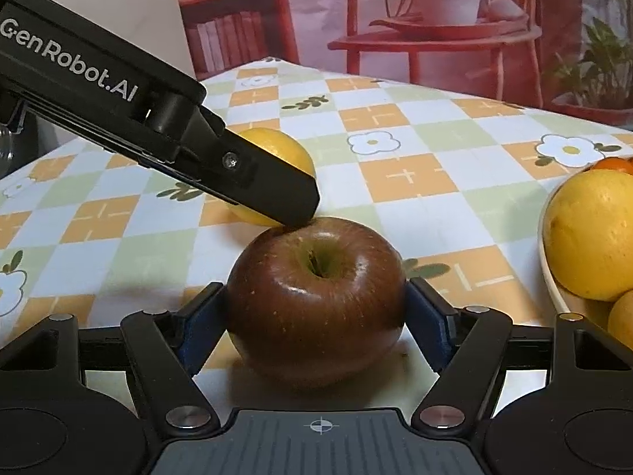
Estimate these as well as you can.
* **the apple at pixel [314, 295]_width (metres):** 0.055
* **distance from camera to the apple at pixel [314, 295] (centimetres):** 11.6
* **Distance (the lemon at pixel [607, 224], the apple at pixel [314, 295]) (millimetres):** 116
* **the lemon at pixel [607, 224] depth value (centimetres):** 13.9
